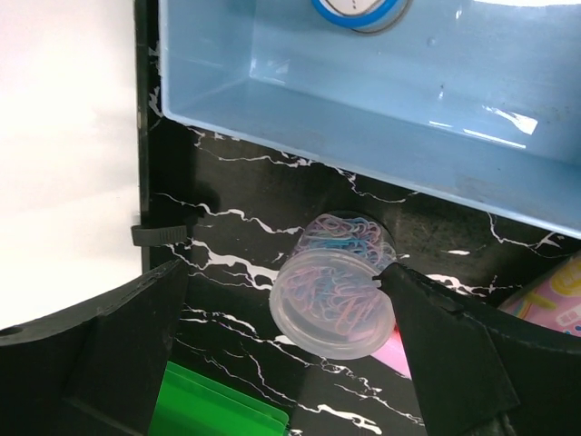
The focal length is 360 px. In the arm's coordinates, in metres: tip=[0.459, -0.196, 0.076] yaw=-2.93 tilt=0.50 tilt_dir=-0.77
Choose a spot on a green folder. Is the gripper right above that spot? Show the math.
Green folder: pixel (194, 404)
Where the gripper would land: (305, 235)
Gap right in the picture ≈ -0.109 m
Gap up in the picture ≈ -0.214 m
Picture right, in the arm's axes = (cos(yaw), sin(yaw)) = (cos(-2.93), sin(-2.93)) = (-0.978, -0.210)
Picture up, in the arm's axes = (-sin(yaw), cos(yaw)) = (0.210, -0.978)
Move = gap right × picture right + gap up × picture up = -0.109 × (-0.978, -0.210) + (-0.214) × (0.210, -0.978) = (0.062, 0.232) m
Goal = tip + move = (0.459, -0.196) + (0.062, 0.232) = (0.521, 0.036) m
Length of the move = √(0.062² + 0.232²) = 0.240 m
Lined up (within 0.02 m)? 0.240 ≥ 0.02, so no
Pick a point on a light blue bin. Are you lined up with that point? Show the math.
Light blue bin: pixel (452, 104)
Where the gripper would land: (305, 235)
Gap right in the picture ≈ 0.059 m
Gap up in the picture ≈ 0.061 m
Picture right, in the arm's axes = (cos(yaw), sin(yaw)) = (cos(-2.93), sin(-2.93)) = (-0.978, -0.210)
Picture up, in the arm's axes = (-sin(yaw), cos(yaw)) = (0.210, -0.978)
Move = gap right × picture right + gap up × picture up = 0.059 × (-0.978, -0.210) + 0.061 × (0.210, -0.978) = (-0.045, -0.072) m
Goal = tip + move = (0.459, -0.196) + (-0.045, -0.072) = (0.414, -0.268) m
Length of the move = √((-0.045)² + (-0.072)²) = 0.085 m
Lined up (within 0.02 m)? 0.085 ≥ 0.02, so no
